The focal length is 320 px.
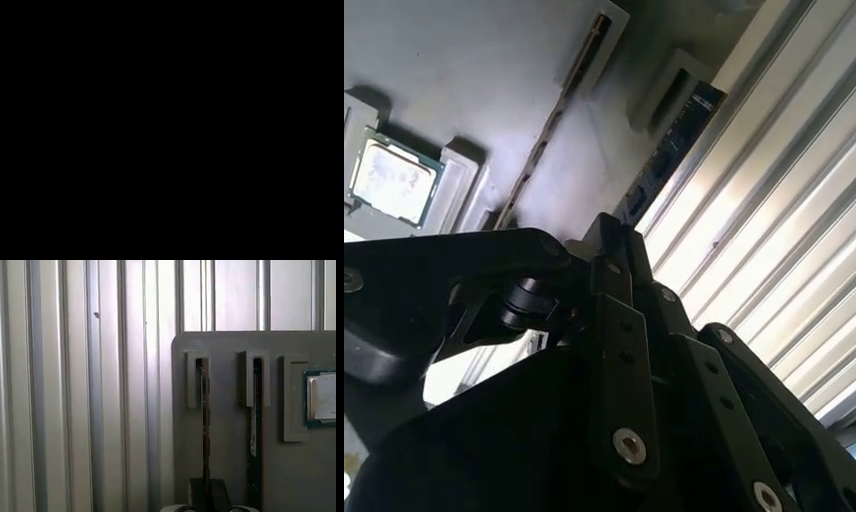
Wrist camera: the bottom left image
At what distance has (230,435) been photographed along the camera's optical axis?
217 mm

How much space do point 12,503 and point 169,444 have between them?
0.118 metres

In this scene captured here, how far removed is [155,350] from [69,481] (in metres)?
0.109

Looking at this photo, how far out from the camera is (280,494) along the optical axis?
21.9 cm

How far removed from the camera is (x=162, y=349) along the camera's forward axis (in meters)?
0.221

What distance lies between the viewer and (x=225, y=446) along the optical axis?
21.7 centimetres

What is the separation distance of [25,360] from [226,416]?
142 mm

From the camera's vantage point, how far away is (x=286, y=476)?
0.716ft

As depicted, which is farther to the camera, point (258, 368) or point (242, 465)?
point (242, 465)

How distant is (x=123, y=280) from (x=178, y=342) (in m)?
0.057

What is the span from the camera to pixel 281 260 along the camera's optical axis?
0.718 ft

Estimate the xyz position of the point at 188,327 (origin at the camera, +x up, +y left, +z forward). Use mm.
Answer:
(40, -14, 220)

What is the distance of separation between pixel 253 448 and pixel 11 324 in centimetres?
18.4

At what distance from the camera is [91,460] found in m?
0.225

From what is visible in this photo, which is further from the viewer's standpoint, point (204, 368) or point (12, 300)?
point (12, 300)

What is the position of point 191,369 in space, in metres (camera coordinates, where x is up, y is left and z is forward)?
(0.010, -0.015, 0.205)

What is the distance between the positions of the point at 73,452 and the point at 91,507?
41mm

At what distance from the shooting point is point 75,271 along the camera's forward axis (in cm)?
21.9

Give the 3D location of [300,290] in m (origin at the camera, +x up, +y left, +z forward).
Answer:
(0.068, -0.093, 0.220)

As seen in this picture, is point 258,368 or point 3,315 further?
point 3,315

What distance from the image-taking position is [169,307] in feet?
0.722
